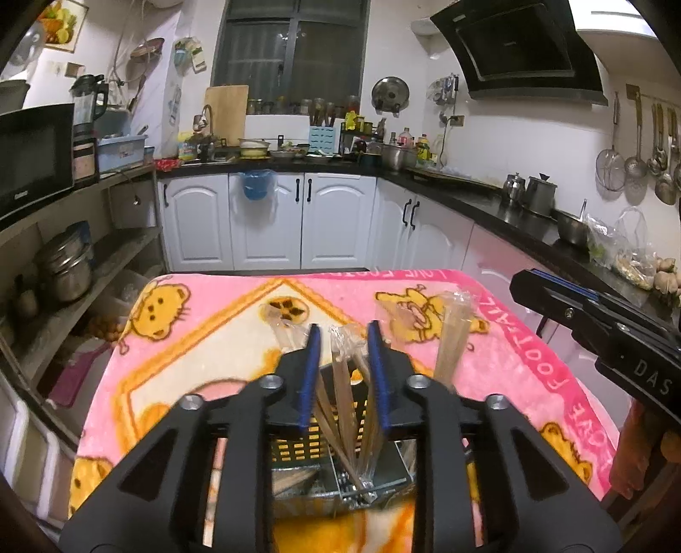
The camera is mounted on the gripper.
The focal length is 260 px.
Relative to the camera, is pixel column 519, row 331 nearer than pixel column 164, row 168? (yes/no)
=> yes
Relative to the camera, is the pink blanket near column 212, row 365 nearer than pixel column 411, row 97? (yes/no)
=> yes
Relative to the camera, is pixel column 176, row 218 nearer than pixel column 296, row 55? (yes/no)
=> yes
Relative to the camera, is pixel column 433, row 142 nearer than pixel column 159, row 371? (yes/no)
=> no
Distance between the pink blanket near column 212, row 365 and pixel column 296, row 55 please
=> 214.4 centimetres
